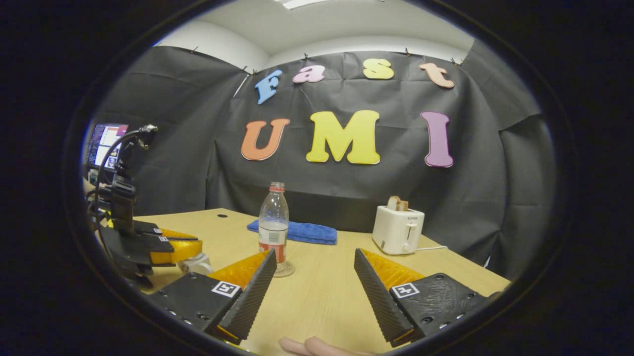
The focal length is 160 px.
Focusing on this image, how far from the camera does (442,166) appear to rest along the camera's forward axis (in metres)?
0.505

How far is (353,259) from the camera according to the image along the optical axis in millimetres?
401

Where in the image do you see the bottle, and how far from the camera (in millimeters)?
[273, 227], 287 millimeters

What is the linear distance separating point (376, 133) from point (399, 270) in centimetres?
67.2

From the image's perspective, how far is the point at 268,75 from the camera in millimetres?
1003

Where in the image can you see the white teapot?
[195, 264]

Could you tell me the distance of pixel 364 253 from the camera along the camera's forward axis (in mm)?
130

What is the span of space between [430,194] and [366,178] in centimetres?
29.5

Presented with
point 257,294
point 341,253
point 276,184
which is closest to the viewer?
point 257,294

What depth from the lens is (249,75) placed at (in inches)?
43.50

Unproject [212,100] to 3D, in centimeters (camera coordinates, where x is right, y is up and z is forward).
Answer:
(-84.2, 74.3, 90.1)

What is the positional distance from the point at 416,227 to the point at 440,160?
1.136 ft

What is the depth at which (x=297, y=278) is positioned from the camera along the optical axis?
0.930 feet

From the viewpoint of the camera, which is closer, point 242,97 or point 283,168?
point 283,168

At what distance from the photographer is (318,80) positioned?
2.676ft

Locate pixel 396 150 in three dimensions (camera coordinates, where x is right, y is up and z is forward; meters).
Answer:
(0.329, 0.154, 0.608)

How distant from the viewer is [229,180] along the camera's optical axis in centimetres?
88.9

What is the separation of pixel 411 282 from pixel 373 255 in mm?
59

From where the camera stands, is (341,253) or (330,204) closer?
(341,253)
